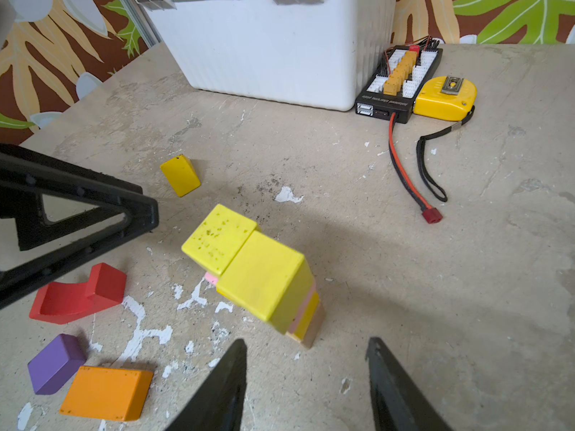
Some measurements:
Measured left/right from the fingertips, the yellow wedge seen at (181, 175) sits 15 centimeters left.
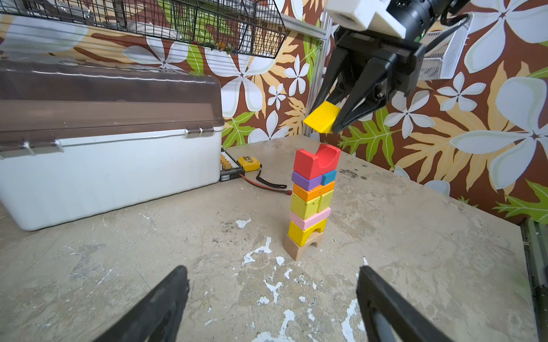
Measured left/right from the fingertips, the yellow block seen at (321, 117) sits 6 centimeters right.
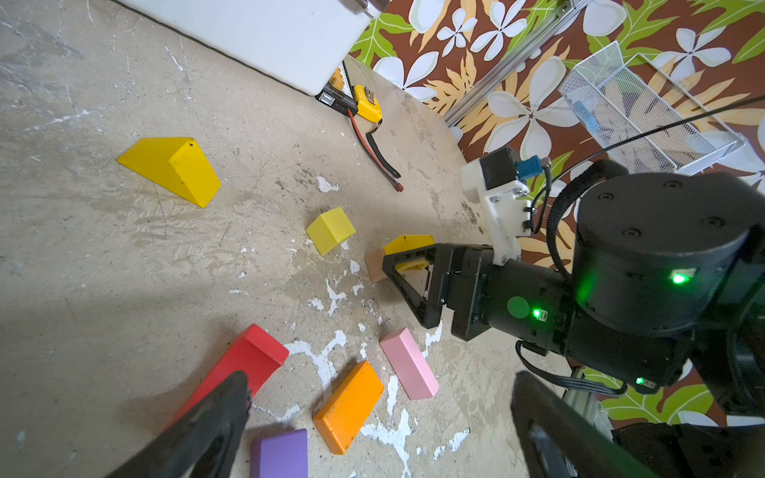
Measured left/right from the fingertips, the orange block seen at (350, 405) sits 2 centimeters left.
